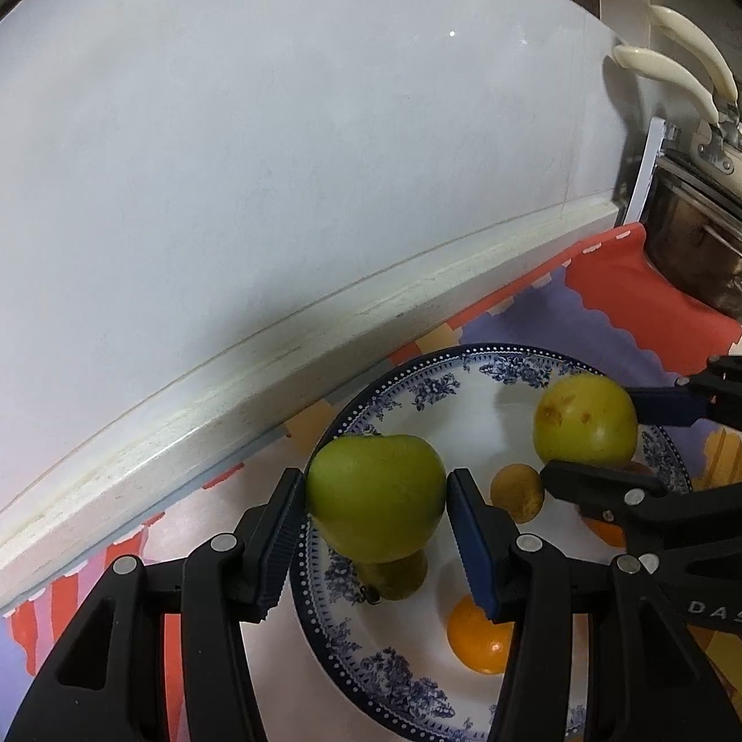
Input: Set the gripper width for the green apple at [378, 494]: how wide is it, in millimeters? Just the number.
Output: 44
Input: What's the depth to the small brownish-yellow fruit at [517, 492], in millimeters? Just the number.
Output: 140
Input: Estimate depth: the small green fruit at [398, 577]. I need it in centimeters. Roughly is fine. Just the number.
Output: 12
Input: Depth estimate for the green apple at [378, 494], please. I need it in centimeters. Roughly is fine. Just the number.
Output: 10
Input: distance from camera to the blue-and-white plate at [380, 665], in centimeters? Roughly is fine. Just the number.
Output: 11
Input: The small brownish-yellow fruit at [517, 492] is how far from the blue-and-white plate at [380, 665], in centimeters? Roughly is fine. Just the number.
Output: 10
